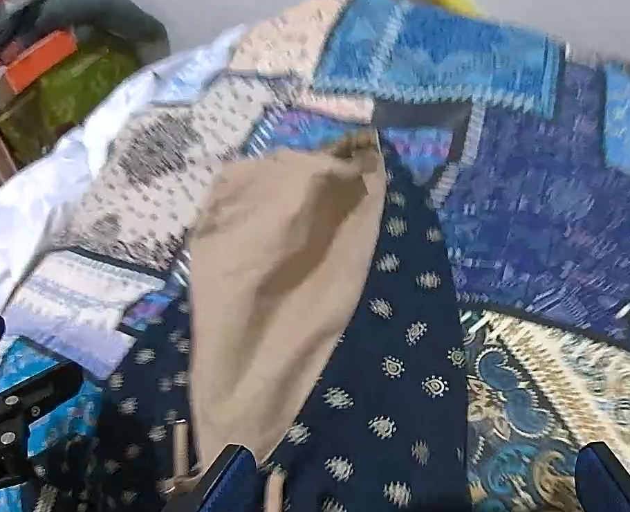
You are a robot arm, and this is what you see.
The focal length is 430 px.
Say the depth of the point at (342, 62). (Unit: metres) 0.434 metres.
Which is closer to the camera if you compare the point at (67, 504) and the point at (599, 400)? The point at (599, 400).
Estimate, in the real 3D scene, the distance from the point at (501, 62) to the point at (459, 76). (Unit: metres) 0.050 metres.
